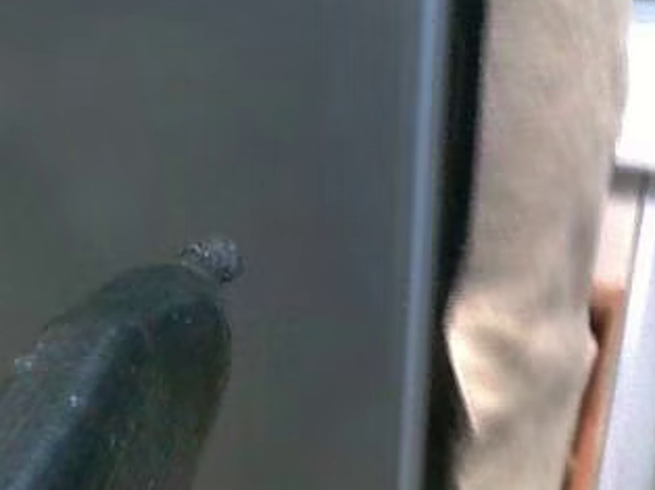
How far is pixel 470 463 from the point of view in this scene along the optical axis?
0.868 ft

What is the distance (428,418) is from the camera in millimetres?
275

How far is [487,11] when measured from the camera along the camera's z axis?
0.735 feet

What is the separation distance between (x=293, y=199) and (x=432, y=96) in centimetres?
5.5

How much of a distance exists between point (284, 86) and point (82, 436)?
0.637 ft

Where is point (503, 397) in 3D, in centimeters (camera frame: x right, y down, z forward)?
(5.8, 5.0, 27.2)

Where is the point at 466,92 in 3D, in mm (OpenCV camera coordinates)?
(40, -43, 234)

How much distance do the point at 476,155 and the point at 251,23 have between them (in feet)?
0.252

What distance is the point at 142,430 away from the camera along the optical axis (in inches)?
2.89

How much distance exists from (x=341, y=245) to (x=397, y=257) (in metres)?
0.018

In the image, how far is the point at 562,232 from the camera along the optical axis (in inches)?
11.46

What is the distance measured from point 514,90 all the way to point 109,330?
183 mm

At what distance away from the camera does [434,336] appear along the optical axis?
0.874 feet

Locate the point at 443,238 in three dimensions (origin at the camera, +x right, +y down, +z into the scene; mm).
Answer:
(36, -2, 253)

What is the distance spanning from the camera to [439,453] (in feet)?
0.898

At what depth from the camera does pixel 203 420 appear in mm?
92

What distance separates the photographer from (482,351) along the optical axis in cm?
26.3
